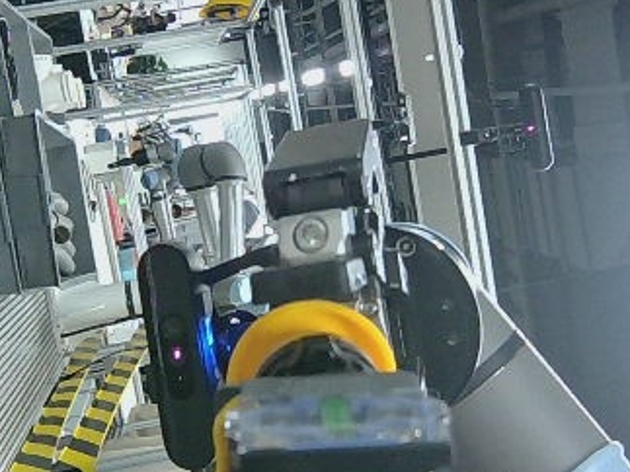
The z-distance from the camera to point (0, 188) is 80.3 inches.
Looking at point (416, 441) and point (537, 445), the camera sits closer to point (416, 441).
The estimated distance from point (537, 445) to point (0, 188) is 71.8 inches.
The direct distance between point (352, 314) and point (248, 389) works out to 1.9 inches.
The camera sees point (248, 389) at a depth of 6.4 inches.
